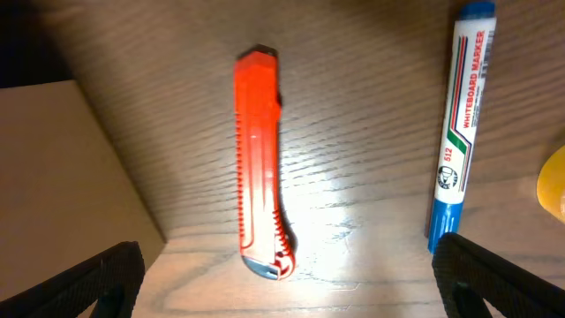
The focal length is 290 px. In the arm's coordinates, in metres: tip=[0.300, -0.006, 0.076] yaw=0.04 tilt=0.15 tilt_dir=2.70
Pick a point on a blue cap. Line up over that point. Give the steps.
Blue cap: at (446, 212)
Going straight down, the gripper lands at: (299, 163)
Gap right in the image ≈ 0.086 m
Gap up in the image ≈ -0.020 m
Image right, in the arm's axes = (cos(yaw), sin(yaw)) = (cos(0.04), sin(0.04)) = (0.999, 0.040)
Image up, in the arm's axes = (-sin(yaw), cos(yaw)) = (-0.040, 0.999)
Move = gap right × image right + gap up × image up = 0.086 × (0.999, 0.040) + (-0.020) × (-0.040, 0.999) = (0.087, -0.017) m
Goal = tip + move = (0.300, -0.006) + (0.087, -0.017) = (0.387, -0.023) m
Distance to move = √(0.087² + (-0.017)²) = 0.089 m
Already lined up (within 0.02 m)? 0.089 ≥ 0.02, so no
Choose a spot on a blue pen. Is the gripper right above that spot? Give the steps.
Blue pen: at (473, 34)
Going straight down, the gripper lands at: (299, 163)
Gap right in the image ≈ 0.077 m
Gap up in the image ≈ 0.073 m
Image right, in the arm's axes = (cos(yaw), sin(yaw)) = (cos(0.04), sin(0.04)) = (0.999, 0.040)
Image up, in the arm's axes = (-sin(yaw), cos(yaw)) = (-0.040, 0.999)
Move = gap right × image right + gap up × image up = 0.077 × (0.999, 0.040) + 0.073 × (-0.040, 0.999) = (0.074, 0.076) m
Goal = tip + move = (0.300, -0.006) + (0.074, 0.076) = (0.374, 0.070) m
Distance to move = √(0.074² + 0.076²) = 0.106 m
Lined up (within 0.02 m)? 0.106 ≥ 0.02, so no
